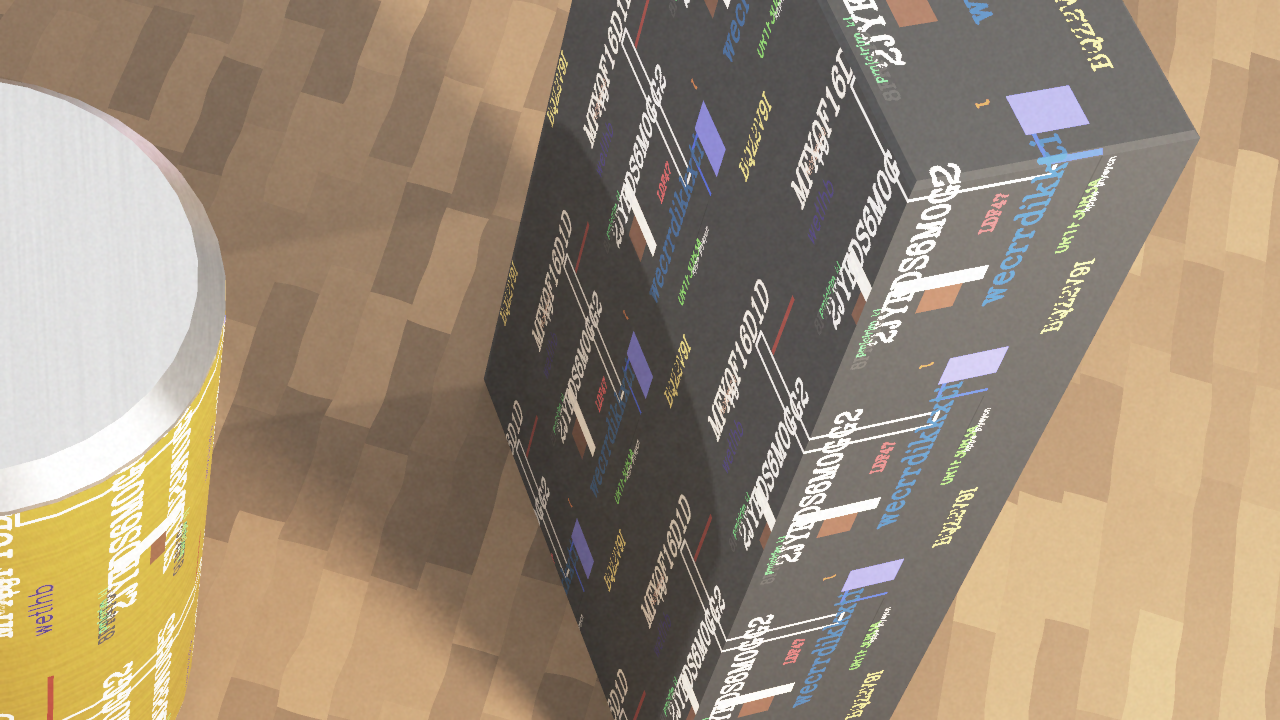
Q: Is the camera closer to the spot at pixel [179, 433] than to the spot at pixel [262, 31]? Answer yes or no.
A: Yes
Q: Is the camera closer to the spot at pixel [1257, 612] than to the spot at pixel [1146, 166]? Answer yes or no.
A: No
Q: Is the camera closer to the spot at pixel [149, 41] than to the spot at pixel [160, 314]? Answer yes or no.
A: No
